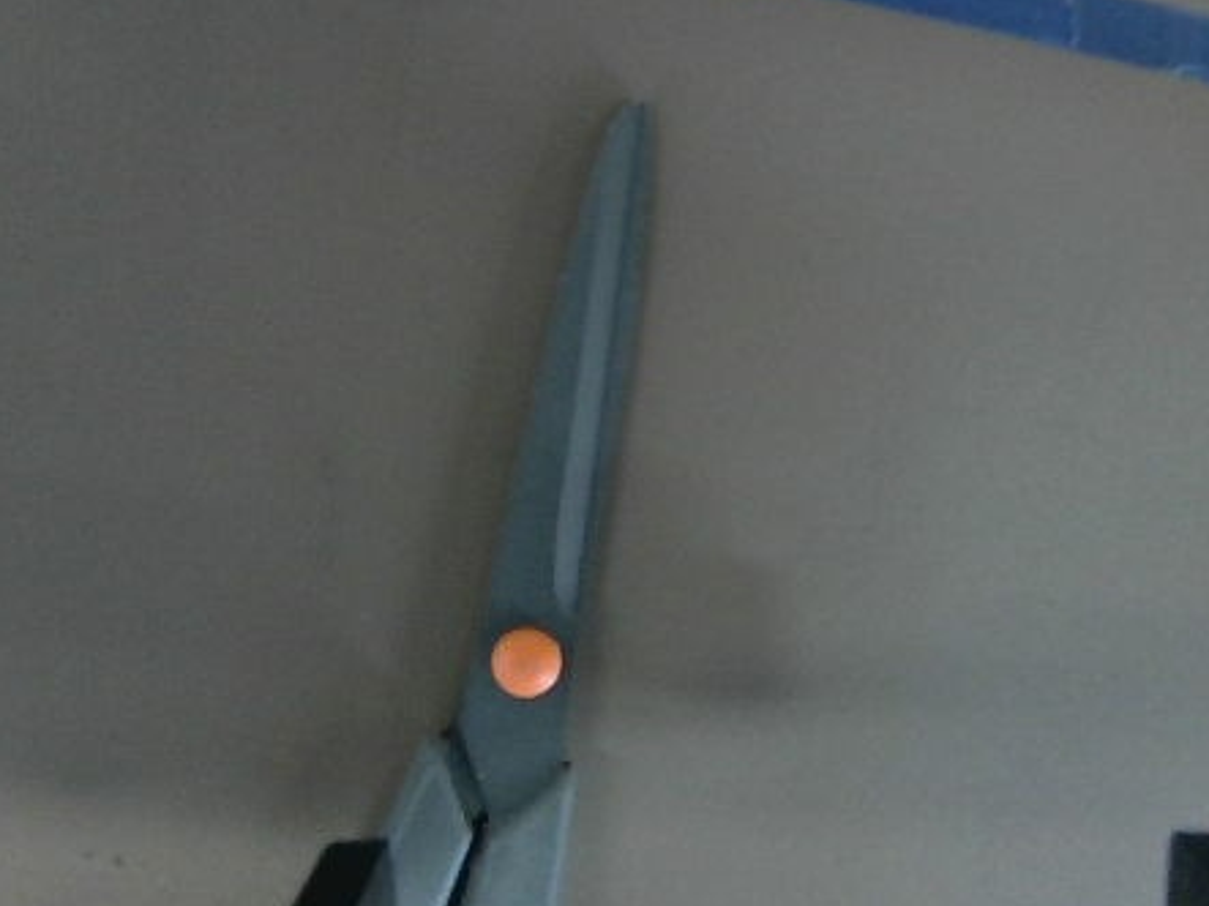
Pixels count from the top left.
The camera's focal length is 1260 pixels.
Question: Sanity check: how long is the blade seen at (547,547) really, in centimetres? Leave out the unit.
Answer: 10.2

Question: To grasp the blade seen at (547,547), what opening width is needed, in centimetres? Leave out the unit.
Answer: 1.3

